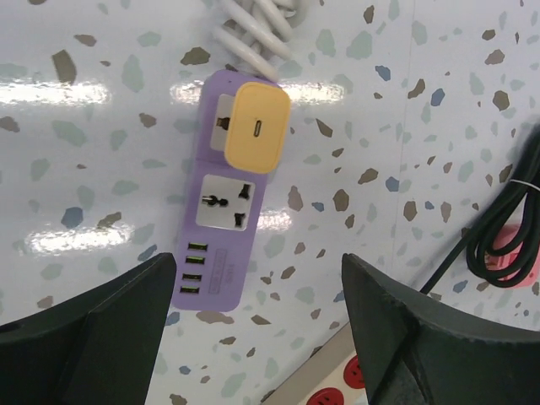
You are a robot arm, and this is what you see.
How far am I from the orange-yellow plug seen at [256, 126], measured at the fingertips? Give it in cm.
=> Approx. 6.4cm
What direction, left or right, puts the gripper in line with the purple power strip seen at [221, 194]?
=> Left
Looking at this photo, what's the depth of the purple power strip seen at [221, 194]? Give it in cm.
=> Approx. 21.1cm
